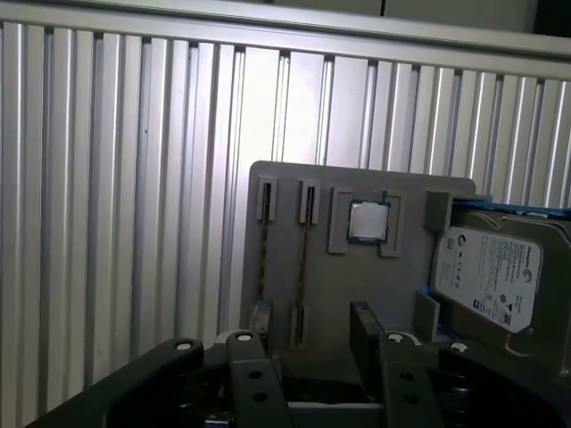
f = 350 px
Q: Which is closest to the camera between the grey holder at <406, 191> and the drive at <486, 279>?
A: The drive.
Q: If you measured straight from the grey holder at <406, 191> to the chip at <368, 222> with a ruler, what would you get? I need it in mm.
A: About 47 mm.
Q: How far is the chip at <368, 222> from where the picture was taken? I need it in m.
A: About 0.303 m.
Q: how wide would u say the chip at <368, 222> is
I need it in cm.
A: About 3.2 cm.
